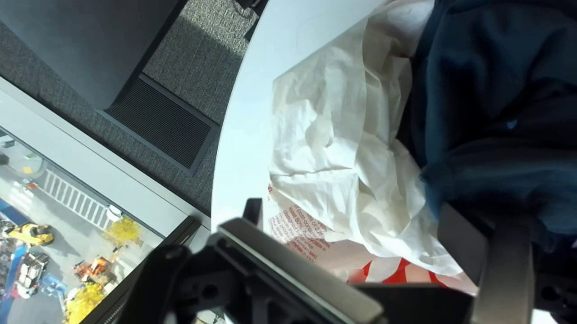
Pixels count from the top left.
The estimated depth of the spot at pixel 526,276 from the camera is 3.5 in.
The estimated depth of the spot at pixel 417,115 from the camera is 8.7 in.
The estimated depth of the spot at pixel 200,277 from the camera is 4.2 in.
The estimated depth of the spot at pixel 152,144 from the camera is 49.6 in.
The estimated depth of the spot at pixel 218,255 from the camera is 4.3 in.
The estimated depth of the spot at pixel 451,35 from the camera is 7.2 in.
